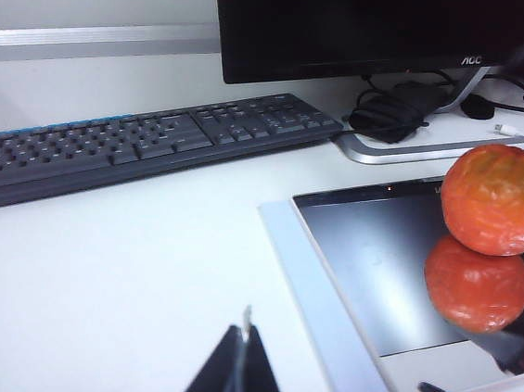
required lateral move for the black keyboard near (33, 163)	Left
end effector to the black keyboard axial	266 mm
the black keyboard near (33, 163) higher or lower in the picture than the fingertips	Higher
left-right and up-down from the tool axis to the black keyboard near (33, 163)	Left by 218 mm, down by 97 mm
